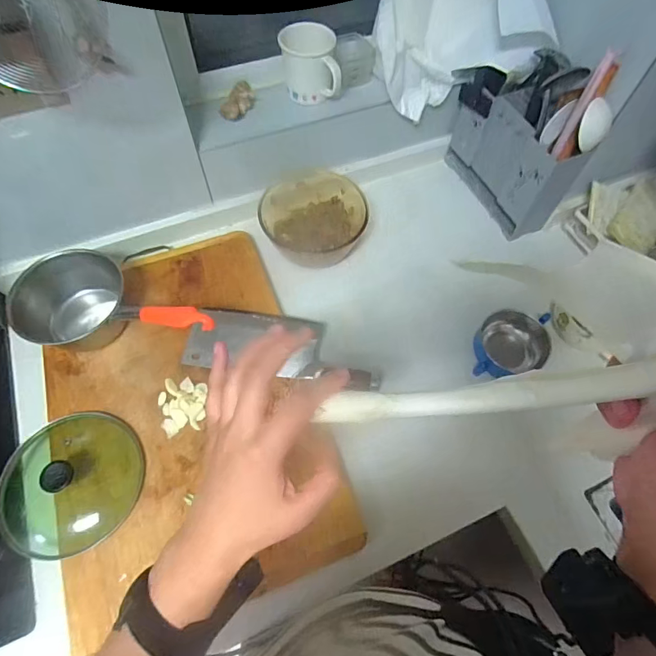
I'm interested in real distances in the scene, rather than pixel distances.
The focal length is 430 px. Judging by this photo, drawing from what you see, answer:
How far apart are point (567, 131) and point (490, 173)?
0.17 m

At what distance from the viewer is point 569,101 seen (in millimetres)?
648

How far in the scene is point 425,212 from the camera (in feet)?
2.81

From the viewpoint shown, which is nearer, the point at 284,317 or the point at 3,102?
the point at 3,102

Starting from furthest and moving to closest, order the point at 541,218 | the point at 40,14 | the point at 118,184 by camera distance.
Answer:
the point at 541,218 > the point at 118,184 > the point at 40,14

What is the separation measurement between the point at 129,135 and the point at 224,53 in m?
0.28

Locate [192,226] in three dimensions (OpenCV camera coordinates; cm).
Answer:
(-25.6, -19.2, 80.6)

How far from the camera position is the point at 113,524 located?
549 mm

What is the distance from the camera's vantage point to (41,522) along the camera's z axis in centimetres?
59.2

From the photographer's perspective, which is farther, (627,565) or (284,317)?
(284,317)

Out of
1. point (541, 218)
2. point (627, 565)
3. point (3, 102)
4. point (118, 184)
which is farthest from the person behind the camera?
point (541, 218)

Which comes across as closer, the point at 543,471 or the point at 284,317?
the point at 543,471

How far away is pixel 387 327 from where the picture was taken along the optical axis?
719 mm

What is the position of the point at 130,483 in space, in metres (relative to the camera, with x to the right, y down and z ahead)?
(-0.264, 0.209, 0.573)

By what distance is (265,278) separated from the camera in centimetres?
74.7

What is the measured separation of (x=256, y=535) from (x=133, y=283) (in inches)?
22.96

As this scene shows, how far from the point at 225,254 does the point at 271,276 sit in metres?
0.09

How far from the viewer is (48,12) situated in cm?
45.2

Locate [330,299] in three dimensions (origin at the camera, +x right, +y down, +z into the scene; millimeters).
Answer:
(5, -51, 748)

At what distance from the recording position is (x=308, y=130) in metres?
1.00

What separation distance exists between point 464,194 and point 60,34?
28.18 inches

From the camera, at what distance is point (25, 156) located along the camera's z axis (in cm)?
62.9

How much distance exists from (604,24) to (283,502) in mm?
789
